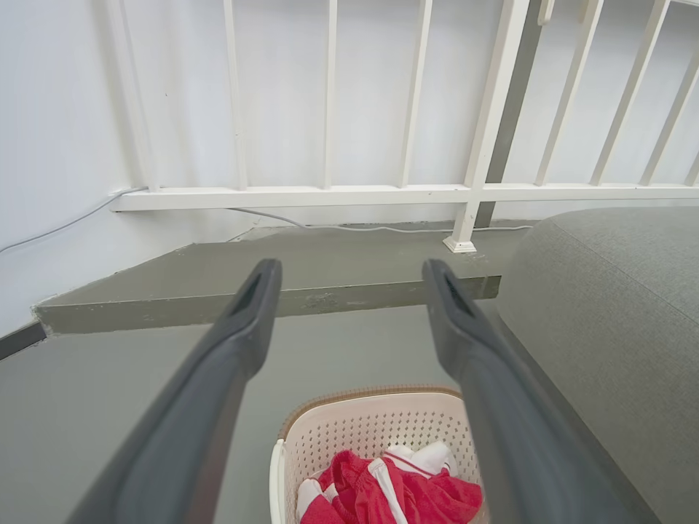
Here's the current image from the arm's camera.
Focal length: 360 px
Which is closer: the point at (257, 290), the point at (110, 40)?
the point at (257, 290)
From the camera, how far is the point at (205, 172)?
90.6 cm
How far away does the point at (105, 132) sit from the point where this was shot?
67.4 cm
